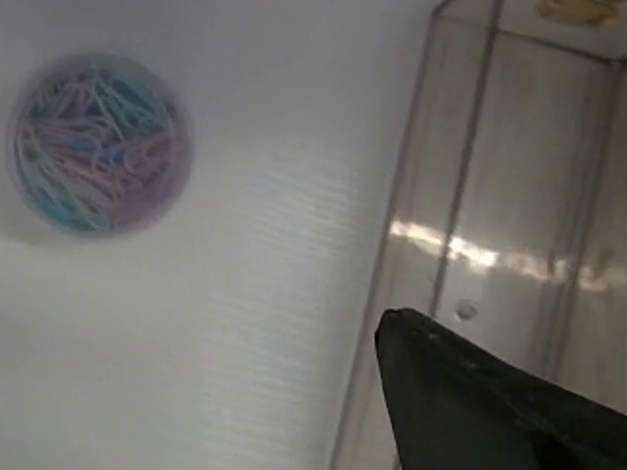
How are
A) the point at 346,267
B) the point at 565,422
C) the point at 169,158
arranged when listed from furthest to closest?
the point at 346,267, the point at 169,158, the point at 565,422

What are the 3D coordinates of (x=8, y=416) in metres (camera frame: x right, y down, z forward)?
(-0.110, 0.066, 0.262)

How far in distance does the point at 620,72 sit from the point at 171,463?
230 millimetres

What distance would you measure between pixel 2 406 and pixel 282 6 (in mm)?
181

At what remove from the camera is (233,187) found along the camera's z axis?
0.284 m

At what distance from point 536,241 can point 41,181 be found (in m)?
0.191

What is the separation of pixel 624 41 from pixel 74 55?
202 millimetres

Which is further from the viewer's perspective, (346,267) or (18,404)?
(346,267)

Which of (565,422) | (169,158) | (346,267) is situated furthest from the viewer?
(346,267)

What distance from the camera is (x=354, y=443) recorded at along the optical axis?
0.292 meters

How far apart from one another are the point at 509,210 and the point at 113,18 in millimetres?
168

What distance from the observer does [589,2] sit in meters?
0.279

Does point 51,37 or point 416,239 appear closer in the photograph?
point 51,37

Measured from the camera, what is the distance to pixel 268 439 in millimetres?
285

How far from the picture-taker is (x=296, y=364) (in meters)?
0.288

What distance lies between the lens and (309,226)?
11.45 inches

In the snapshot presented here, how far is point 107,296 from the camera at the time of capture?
0.271m

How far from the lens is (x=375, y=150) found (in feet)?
0.975

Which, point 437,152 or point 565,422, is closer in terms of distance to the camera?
point 565,422

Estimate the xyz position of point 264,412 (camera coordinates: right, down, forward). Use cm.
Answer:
(-1.9, 6.7, 28.5)

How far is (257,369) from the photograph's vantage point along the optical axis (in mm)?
285

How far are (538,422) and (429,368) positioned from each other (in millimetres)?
32

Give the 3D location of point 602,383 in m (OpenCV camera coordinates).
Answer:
(0.112, 0.059, 0.318)
